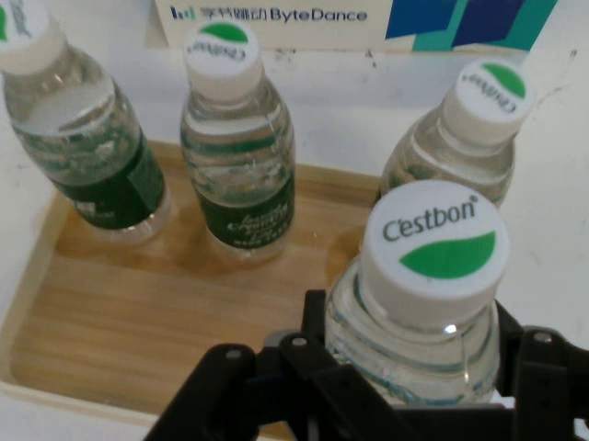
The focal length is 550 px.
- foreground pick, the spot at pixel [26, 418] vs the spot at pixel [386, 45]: the spot at pixel [26, 418]
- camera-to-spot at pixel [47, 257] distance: 397 millimetres
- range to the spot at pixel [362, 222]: 405 millimetres
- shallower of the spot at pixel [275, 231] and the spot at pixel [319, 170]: the spot at pixel [275, 231]
